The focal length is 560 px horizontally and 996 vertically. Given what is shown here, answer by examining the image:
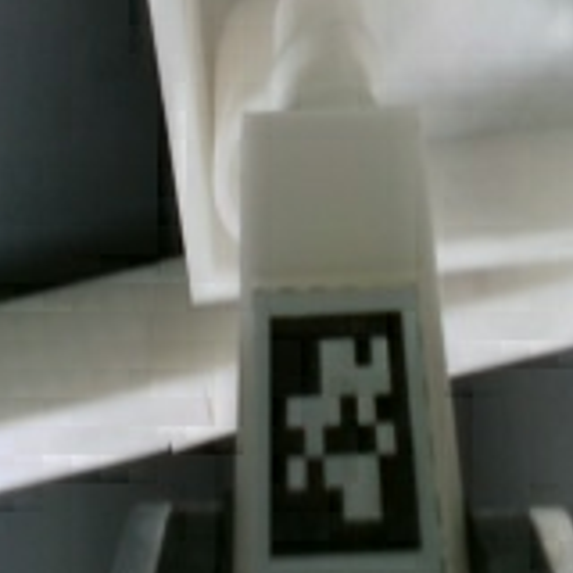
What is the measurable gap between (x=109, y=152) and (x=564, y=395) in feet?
0.676

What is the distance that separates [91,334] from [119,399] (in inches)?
0.74

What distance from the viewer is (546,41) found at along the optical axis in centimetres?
16.1

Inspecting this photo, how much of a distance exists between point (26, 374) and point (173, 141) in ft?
0.277

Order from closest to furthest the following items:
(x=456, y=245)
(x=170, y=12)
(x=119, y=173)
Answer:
(x=170, y=12) < (x=456, y=245) < (x=119, y=173)

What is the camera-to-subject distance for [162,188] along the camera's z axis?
7.24 inches

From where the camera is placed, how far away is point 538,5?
0.156 metres

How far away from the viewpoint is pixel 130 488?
26.6 cm

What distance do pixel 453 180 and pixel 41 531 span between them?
216 mm

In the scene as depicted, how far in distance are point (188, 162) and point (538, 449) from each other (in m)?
0.212

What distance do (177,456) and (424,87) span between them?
14.9cm

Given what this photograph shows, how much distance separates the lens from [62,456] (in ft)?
0.622

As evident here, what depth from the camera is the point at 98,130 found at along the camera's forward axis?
17.2cm

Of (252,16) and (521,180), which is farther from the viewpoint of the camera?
(521,180)

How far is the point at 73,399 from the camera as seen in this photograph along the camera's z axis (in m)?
0.183

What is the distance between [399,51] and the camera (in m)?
0.160

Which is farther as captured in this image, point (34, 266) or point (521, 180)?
point (34, 266)

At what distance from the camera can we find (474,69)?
0.538 ft

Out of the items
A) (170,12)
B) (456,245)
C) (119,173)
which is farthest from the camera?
(119,173)

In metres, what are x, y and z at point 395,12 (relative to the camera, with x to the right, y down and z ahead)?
(0.030, -0.043, 0.154)

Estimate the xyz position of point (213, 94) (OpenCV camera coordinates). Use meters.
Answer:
(-0.019, -0.028, 0.146)

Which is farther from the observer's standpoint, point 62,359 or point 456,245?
point 62,359

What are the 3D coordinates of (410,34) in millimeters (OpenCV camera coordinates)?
(35, -40, 157)
